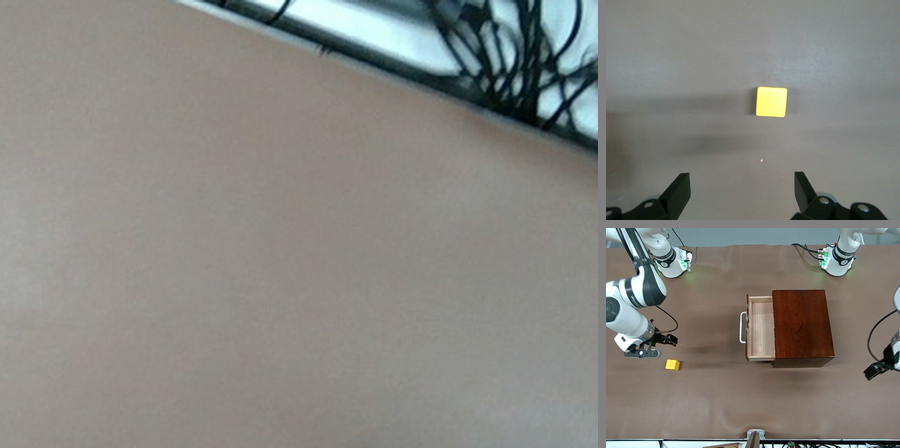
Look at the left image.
> Checking: how far is pixel <453, 433> from my camera right now? No need to be exact. Answer in a sentence.
I'd estimate 0.53m.
> Pixel <537, 403> from pixel <154, 162>, distance? No need to be exact. Tell me briefly.
roughly 0.31m
> I'm checking: pixel <294, 108> further than 1m from the camera? (Y/N)
N
> How far is pixel <154, 162> from where the picture was taken? No need to be exact. Tell me briefly.
Approximately 0.52m.
> What distance is pixel <218, 102> from the camera at? No need to be exact. Tell me briefly.
Estimated at 0.54m.
> Are the camera and pixel <537, 403> more than 0.9m apart? (Y/N)
N
> What depth would a depth sensor at the camera report for pixel <236, 231>? No need to be exact. Answer in a sentence.
It's roughly 0.53m from the lens.
